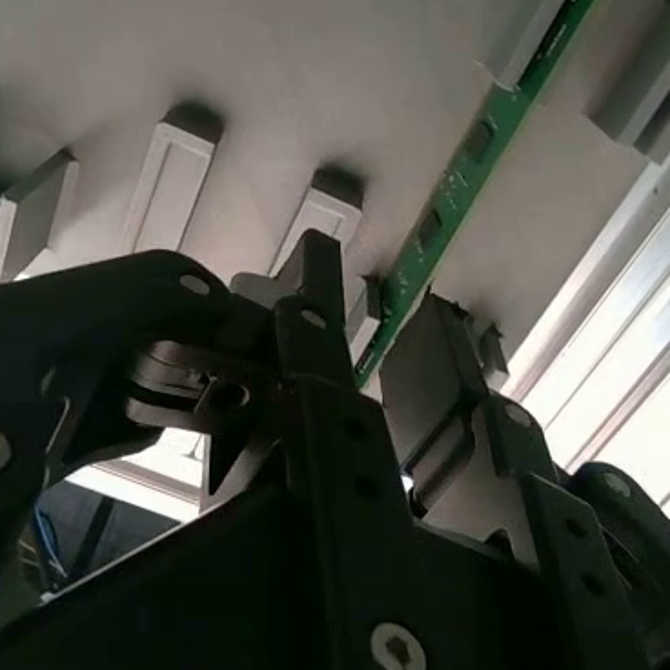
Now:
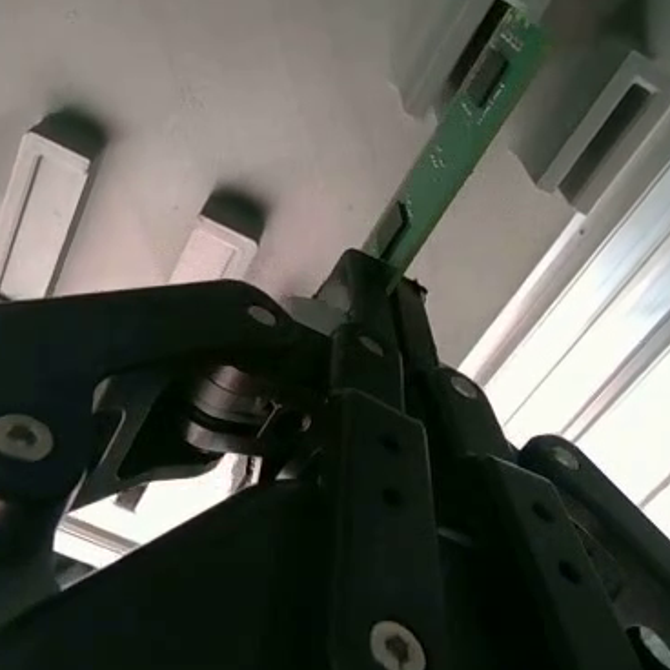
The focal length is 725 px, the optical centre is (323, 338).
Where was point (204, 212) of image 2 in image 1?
[313, 185]
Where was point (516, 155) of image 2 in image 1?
[590, 119]
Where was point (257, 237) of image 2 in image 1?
[360, 205]
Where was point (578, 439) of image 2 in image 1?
[653, 385]
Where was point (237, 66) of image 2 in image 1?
[339, 54]
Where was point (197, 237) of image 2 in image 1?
[307, 208]
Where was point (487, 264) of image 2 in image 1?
[566, 222]
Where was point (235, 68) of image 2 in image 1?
[338, 56]
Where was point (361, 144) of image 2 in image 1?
[450, 118]
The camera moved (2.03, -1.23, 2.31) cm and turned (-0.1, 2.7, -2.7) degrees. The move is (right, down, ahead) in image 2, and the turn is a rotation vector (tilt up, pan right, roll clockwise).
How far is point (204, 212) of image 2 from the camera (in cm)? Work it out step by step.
Match in image 1: (313, 185)
Lens distortion: small
Corrected for the turn = (313, 185) rotated by (0.1, -2.7, 2.7) degrees = (286, 182)
Shift in x = 286 - 204 = 82 px
Pixels from centre = 286 - 323 = -37 px
Depth = (focal length * move right - pixels from centre * move ahead) / shift = (725 * 2.03 - (-37) * 2.31) / 82 = (1471.75 - (-85.47)) / 82 = 1557.22 / 82 = 19.0 cm
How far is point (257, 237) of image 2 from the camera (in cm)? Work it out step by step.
Match in image 1: (360, 205)
Lens distortion: small
Corrected for the turn = (360, 205) rotated by (0.1, -2.7, 2.7) degrees = (332, 205)
Shift in x = 332 - 257 = 75 px
Pixels from centre = 332 - 323 = 9 px
Depth = (focal length * move right - pixels from centre * move ahead) / shift = (725 * 2.03 - 9 * 2.31) / 75 = (1471.75 - 20.79) / 75 = 1450.96 / 75 = 19.3 cm
